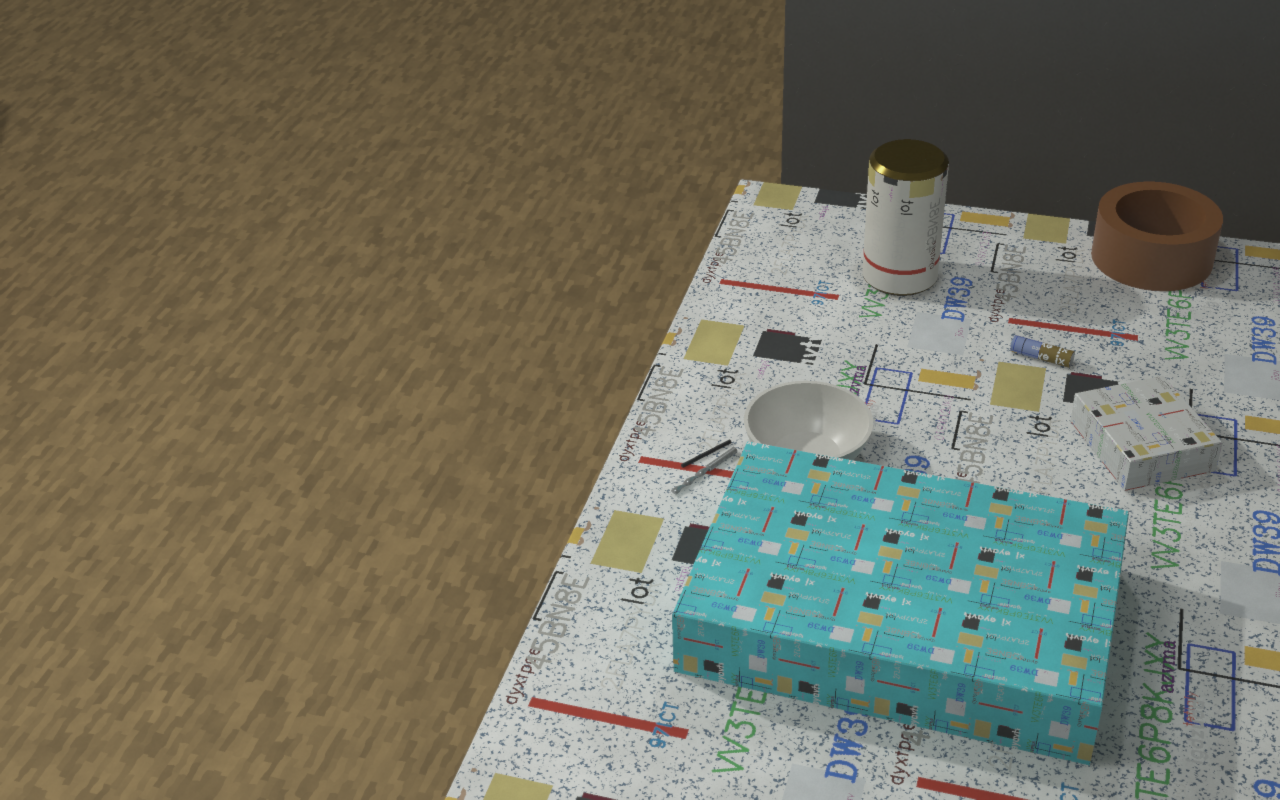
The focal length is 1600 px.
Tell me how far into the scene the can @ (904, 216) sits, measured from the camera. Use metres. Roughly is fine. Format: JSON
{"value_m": 1.3}
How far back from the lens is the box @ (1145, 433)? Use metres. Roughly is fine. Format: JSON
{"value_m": 1.2}
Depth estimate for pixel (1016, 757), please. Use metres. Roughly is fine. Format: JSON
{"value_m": 1.0}
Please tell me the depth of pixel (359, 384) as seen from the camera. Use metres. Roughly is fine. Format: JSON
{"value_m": 2.9}
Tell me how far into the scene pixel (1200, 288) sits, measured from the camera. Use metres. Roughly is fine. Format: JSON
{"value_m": 1.4}
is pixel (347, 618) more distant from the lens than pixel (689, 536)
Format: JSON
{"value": true}
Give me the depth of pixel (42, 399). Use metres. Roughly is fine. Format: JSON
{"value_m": 2.9}
